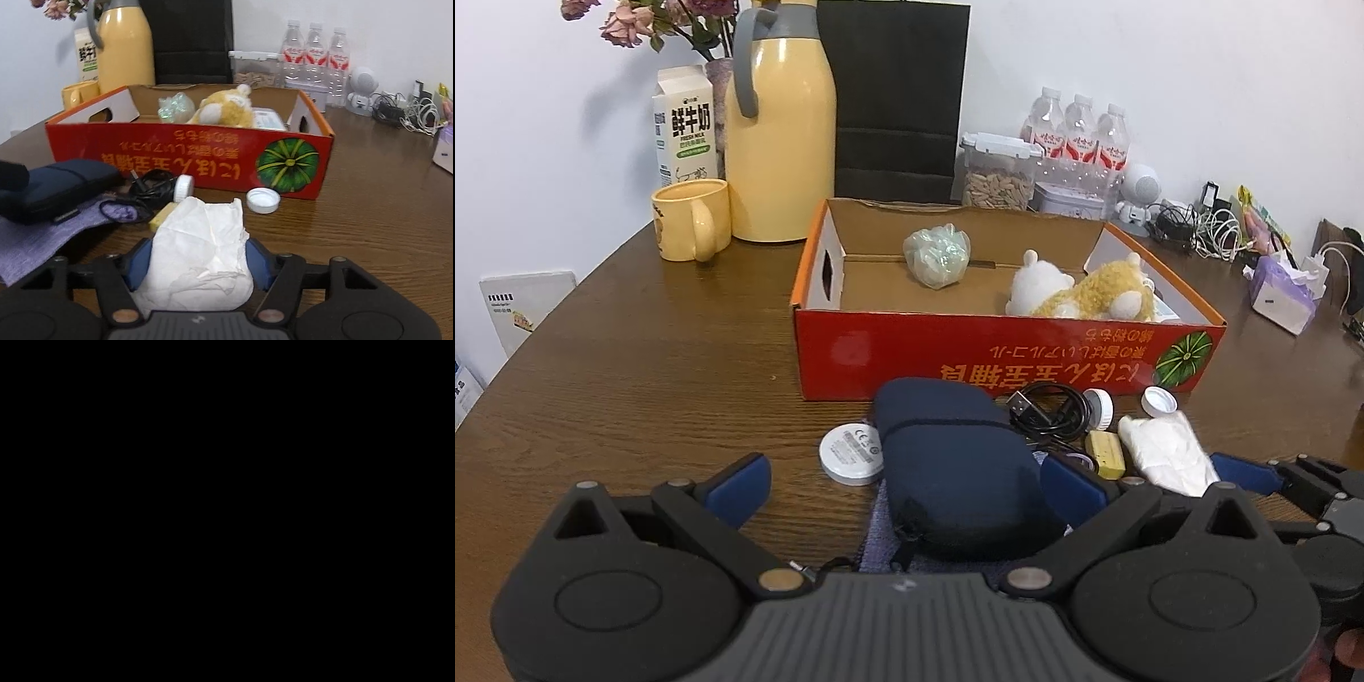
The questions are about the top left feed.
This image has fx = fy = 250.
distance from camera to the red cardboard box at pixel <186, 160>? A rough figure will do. The camera is 24 centimeters from the red cardboard box at pixel <186, 160>.
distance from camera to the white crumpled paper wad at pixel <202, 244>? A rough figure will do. The camera is 13 centimeters from the white crumpled paper wad at pixel <202, 244>.
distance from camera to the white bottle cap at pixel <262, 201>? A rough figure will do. The camera is 22 centimeters from the white bottle cap at pixel <262, 201>.
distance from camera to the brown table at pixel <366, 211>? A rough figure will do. The camera is 22 centimeters from the brown table at pixel <366, 211>.
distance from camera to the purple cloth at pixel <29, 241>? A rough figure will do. The camera is 15 centimeters from the purple cloth at pixel <29, 241>.
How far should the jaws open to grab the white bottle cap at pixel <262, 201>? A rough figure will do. About 3 centimeters, judging by the image.
